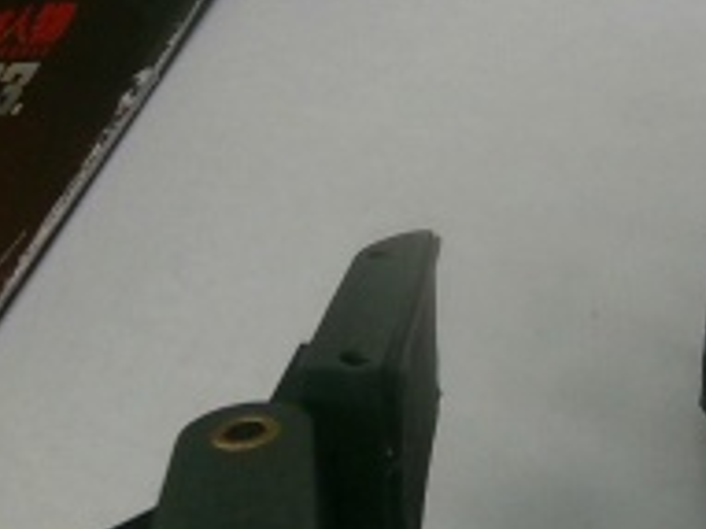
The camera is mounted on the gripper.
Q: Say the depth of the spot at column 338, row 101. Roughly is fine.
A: 20 cm
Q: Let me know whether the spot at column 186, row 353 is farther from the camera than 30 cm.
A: no
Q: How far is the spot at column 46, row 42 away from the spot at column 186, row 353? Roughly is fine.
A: 17 cm
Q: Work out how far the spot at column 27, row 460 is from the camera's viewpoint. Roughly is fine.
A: 19 cm
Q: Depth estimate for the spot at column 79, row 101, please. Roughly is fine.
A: 26 cm
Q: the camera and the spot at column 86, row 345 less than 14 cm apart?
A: no
